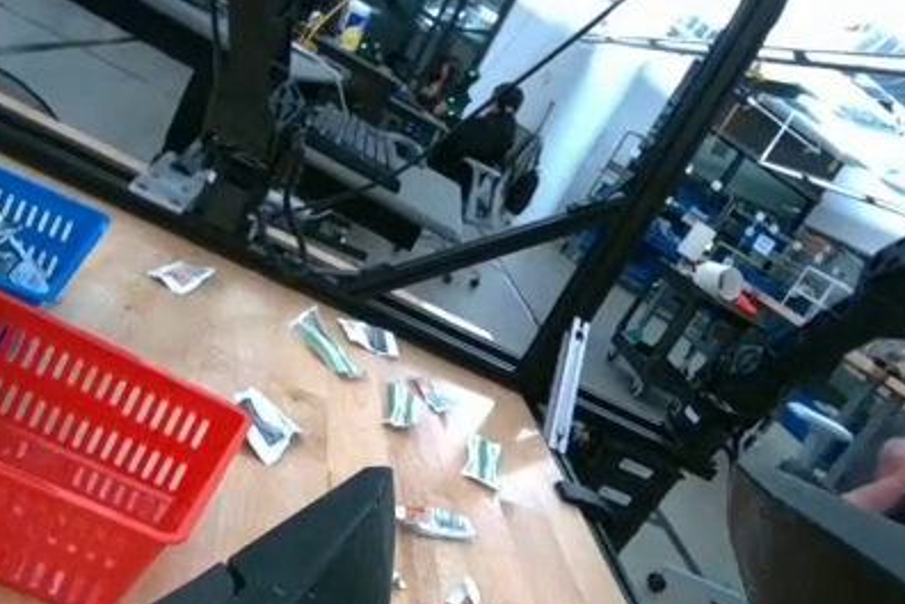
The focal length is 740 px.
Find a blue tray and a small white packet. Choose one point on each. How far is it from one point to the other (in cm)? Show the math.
Blue tray: pixel (62, 227), depth ≈ 47.2 cm
Small white packet: pixel (270, 424), depth ≈ 47.0 cm
Difference across the image ≈ 18.5 cm
Depth difference = 47.2 − 47.0 = 0.2 cm
Distance = √(difference across the image² + depth difference²) = √(18.5² + 0.2²) = 18.5 cm
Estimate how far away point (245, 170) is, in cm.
69.3
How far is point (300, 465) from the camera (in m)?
0.458
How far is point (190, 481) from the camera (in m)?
0.355
